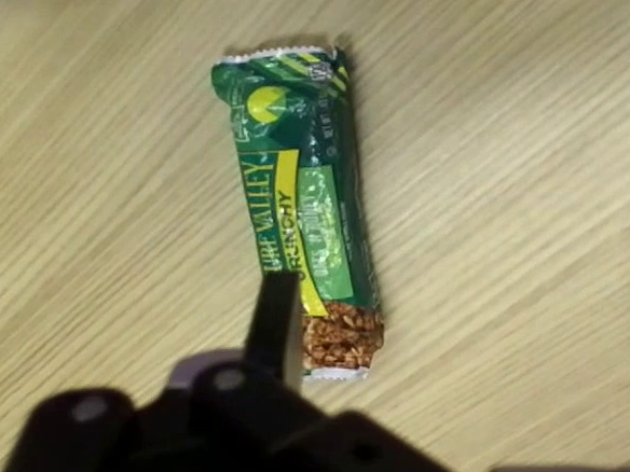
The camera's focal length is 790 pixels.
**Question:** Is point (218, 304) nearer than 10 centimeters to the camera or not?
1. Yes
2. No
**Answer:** 2.

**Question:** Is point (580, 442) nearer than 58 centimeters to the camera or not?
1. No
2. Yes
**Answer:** 2.

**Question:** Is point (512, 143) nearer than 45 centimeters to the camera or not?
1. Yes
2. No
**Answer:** 1.

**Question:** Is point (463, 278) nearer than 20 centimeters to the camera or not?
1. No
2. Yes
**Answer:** 1.

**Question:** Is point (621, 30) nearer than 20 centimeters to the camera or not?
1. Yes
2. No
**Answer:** 2.

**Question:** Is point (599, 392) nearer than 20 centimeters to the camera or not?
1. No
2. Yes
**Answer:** 1.

